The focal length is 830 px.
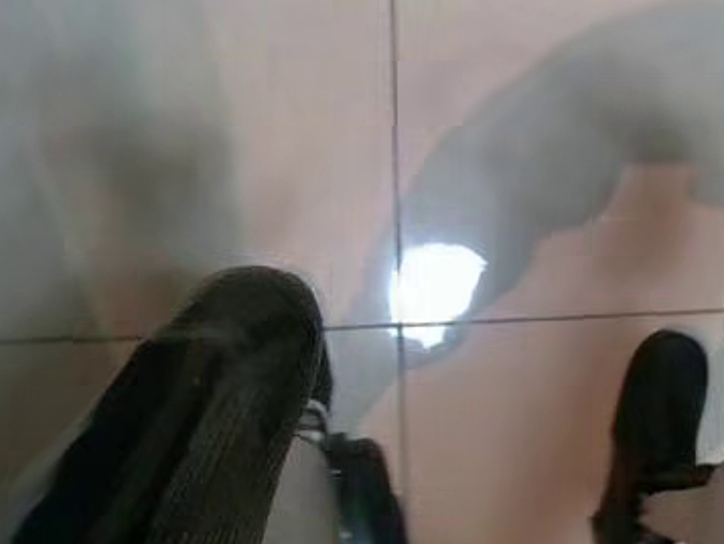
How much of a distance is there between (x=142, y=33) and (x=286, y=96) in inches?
4.39

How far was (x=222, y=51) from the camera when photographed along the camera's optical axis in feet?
2.04

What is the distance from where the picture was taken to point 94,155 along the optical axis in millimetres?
634

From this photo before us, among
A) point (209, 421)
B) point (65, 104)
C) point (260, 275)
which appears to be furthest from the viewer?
point (65, 104)

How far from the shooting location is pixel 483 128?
0.64 metres

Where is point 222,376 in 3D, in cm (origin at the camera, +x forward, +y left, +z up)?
(7.5, 1.2, -0.9)

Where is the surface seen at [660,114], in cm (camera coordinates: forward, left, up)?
(63.4, -23.9, 12.5)

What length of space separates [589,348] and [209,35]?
1.240ft

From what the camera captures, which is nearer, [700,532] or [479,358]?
[700,532]

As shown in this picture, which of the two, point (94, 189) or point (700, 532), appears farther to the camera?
point (94, 189)

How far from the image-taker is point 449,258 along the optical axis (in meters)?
0.64

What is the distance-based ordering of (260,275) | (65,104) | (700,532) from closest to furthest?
(260,275) < (700,532) < (65,104)

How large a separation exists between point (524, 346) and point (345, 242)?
0.16 m

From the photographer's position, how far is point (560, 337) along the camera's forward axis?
651 millimetres

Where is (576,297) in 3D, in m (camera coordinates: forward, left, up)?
(0.648, -0.172, -0.021)

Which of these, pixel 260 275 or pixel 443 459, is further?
pixel 443 459

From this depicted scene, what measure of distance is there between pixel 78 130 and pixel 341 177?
0.19 meters

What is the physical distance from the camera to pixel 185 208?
2.089ft

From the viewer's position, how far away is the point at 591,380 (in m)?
0.65

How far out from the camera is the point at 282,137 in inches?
24.96

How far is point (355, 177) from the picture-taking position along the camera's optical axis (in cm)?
63.5

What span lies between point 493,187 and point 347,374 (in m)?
0.18

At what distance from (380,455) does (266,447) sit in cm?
22.2
